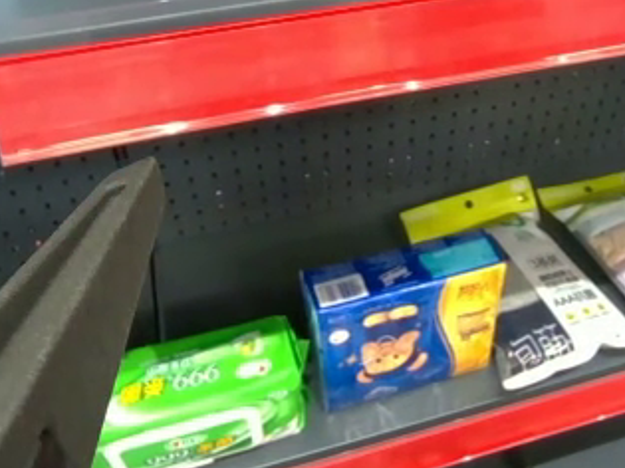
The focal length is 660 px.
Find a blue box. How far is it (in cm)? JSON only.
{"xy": [399, 304], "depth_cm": 50.8}
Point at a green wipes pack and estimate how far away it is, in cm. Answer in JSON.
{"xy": [205, 395], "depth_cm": 48.8}
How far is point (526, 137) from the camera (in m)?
0.730
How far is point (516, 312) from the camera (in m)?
0.616
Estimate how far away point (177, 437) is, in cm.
49.2
